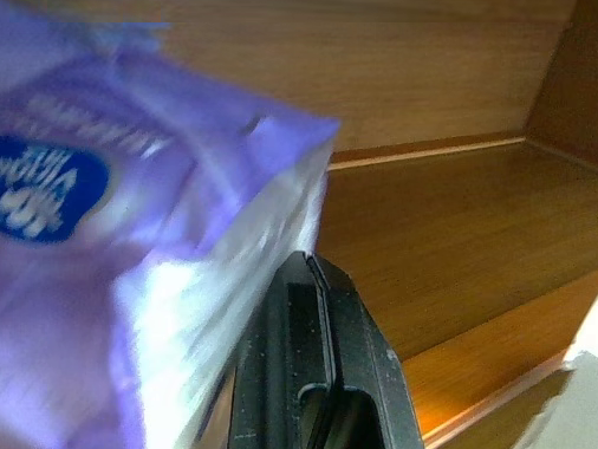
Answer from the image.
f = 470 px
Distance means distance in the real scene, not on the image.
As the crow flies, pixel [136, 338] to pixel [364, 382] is 0.034 meters.
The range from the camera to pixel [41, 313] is 0.068 meters.
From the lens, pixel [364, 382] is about 0.070 meters away.
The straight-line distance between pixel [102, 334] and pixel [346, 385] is 0.036 meters.
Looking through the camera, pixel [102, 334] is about 0.063 meters away.
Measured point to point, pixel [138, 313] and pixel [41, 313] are 0.016 meters apart.
